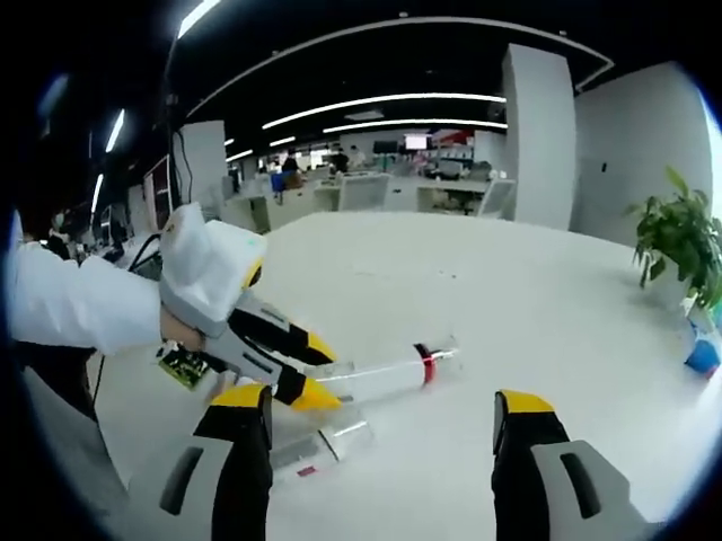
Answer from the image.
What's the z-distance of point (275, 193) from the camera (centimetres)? Looks like 268.3 cm.
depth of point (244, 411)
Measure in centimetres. Depth: 7.4 cm.
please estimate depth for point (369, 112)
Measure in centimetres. The depth is 466.3 cm.
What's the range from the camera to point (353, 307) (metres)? I'd say 0.392 m.
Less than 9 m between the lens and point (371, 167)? Yes.
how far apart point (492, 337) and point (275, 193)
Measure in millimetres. Around 3021 mm, point to point.
